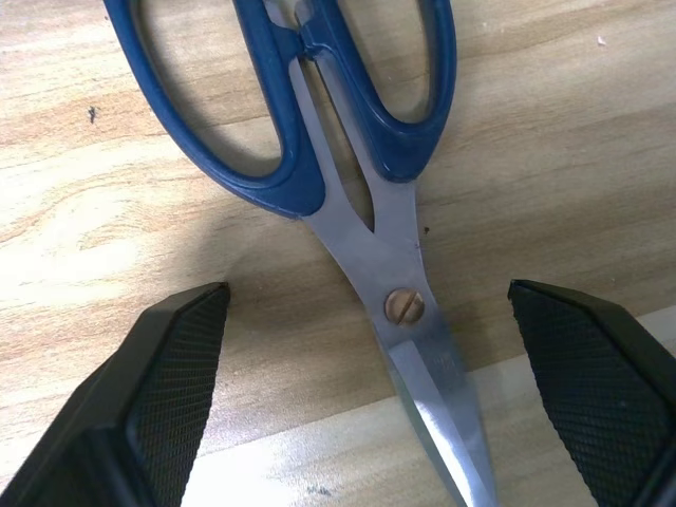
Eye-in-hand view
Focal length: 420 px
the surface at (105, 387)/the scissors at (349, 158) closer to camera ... The surface at (105, 387).
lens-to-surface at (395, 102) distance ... 0.11m.
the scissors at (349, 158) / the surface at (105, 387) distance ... 0.07m.
